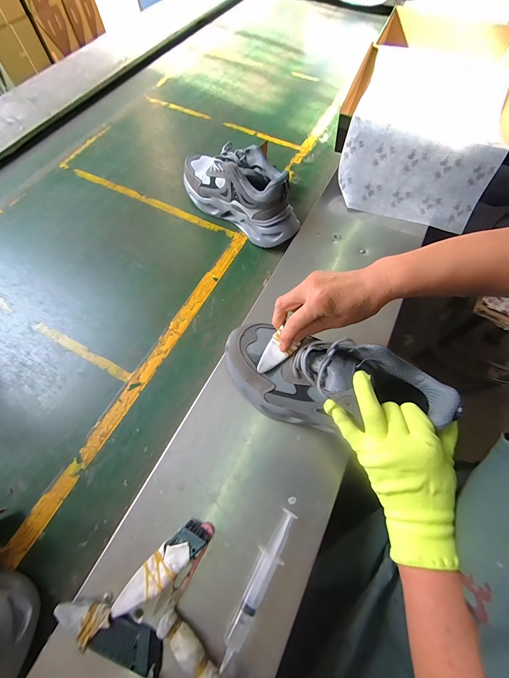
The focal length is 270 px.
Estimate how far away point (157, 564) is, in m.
0.321
